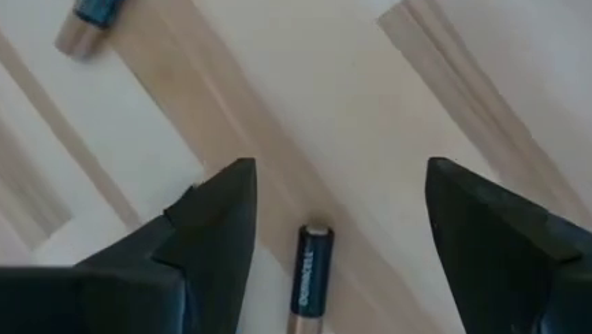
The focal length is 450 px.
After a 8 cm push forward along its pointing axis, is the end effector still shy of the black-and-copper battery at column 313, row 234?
No
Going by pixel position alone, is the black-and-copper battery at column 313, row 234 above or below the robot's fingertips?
Below
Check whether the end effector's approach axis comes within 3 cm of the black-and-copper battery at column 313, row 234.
No
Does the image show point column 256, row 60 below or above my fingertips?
Above
